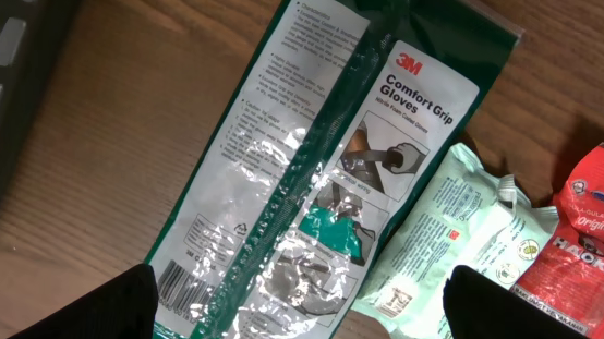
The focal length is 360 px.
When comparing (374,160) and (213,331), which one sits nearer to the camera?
(374,160)

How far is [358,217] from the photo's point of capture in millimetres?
222

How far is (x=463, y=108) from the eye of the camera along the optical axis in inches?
8.57

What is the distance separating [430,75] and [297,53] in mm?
82

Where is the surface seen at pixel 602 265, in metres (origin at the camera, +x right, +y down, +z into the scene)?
(0.174, 0.056, 0.206)

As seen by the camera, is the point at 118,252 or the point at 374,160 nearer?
the point at 374,160

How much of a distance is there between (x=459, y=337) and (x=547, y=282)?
167 millimetres

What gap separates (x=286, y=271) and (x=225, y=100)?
119mm

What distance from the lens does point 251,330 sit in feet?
0.785

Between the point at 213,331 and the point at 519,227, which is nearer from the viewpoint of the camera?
the point at 519,227

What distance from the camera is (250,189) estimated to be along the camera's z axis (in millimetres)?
226

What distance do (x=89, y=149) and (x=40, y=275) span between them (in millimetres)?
102

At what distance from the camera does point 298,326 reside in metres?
0.237

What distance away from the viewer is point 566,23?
8.61 inches

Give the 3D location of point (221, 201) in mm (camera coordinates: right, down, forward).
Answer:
(-52, 20, 229)

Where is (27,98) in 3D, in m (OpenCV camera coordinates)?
(-0.175, -0.045, 0.221)

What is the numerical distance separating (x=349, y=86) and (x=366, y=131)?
0.029 m

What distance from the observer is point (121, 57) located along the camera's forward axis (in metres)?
0.230

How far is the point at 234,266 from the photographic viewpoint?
233mm

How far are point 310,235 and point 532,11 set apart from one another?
198 mm

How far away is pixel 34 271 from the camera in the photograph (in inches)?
10.03
